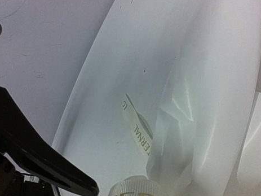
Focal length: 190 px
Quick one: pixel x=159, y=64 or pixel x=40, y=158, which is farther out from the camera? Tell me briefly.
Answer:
Between pixel x=40, y=158 and pixel x=159, y=64, the more distant from the lens is pixel x=159, y=64.
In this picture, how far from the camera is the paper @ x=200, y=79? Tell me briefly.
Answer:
The distance between the lens and the paper @ x=200, y=79 is 3.6in.
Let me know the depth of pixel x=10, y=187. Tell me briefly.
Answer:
Seen from the camera, pixel x=10, y=187 lies at a depth of 14.6in.
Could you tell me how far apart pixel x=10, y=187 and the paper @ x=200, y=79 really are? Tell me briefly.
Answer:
The distance from pixel x=10, y=187 to the paper @ x=200, y=79 is 19.0in.
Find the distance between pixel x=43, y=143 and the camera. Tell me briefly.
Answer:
The depth of pixel x=43, y=143 is 3.5in.
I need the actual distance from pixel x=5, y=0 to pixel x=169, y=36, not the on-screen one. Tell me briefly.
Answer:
The straight-line distance between pixel x=5, y=0 and pixel x=169, y=36 is 19.4in.
